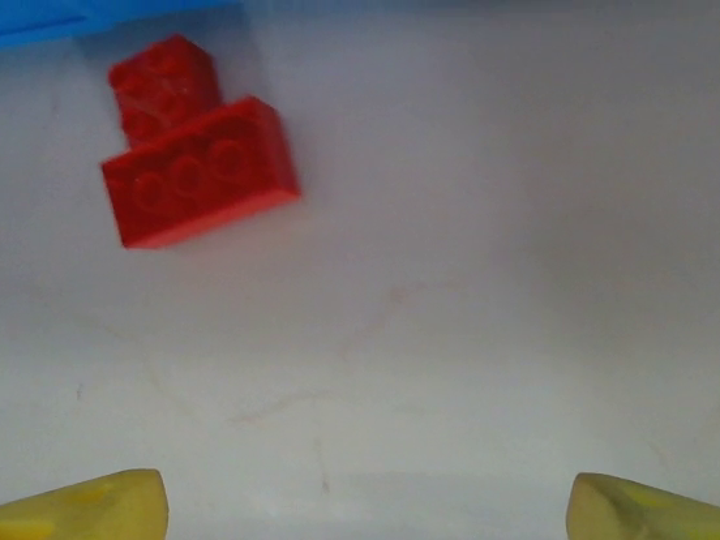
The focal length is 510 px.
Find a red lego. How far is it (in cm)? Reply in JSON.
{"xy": [221, 168], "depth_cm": 16.7}
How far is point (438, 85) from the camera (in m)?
0.165
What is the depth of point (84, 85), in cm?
20.4
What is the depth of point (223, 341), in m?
0.196
